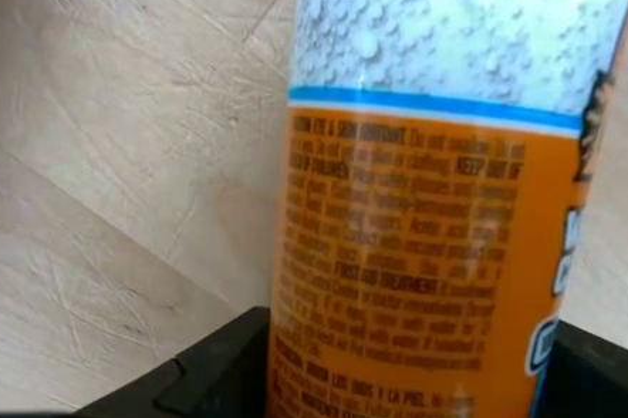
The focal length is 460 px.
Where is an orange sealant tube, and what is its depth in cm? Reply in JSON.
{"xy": [442, 268], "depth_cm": 6.1}
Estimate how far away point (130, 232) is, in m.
0.081
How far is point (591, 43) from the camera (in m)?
0.058
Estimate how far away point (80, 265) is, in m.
0.082
